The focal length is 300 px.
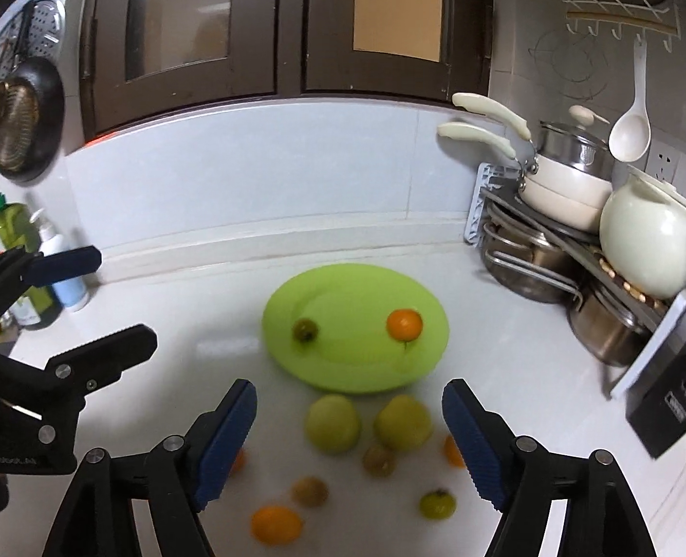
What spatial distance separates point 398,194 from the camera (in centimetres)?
49.6

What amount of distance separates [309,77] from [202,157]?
0.213 meters

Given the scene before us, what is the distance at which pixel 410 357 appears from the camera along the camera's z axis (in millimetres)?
307

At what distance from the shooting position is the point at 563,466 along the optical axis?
0.055 m

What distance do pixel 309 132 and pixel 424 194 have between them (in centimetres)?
22.7

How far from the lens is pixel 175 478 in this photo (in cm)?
5.3

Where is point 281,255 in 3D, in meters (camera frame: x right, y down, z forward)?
(-0.103, -0.039, 0.495)

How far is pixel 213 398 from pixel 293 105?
0.392m

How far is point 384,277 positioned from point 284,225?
0.611 feet

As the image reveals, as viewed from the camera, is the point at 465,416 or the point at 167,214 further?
the point at 167,214

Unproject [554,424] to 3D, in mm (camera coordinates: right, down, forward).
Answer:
(228, 154, 234)

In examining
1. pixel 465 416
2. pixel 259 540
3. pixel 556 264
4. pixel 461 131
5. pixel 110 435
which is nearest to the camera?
pixel 465 416

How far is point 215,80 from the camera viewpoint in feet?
1.232

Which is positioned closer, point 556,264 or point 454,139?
point 556,264

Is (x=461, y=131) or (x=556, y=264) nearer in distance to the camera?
(x=556, y=264)

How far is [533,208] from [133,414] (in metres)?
0.592

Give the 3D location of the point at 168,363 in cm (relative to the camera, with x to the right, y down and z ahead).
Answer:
(-20.7, 9.6, 30.0)

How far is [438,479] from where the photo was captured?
0.671 ft

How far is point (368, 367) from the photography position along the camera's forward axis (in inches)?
11.95

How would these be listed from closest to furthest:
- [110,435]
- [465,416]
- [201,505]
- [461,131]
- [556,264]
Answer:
[201,505], [465,416], [110,435], [556,264], [461,131]

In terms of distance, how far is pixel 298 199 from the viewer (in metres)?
0.465

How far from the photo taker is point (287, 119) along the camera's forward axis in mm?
388

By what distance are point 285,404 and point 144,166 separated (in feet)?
1.315
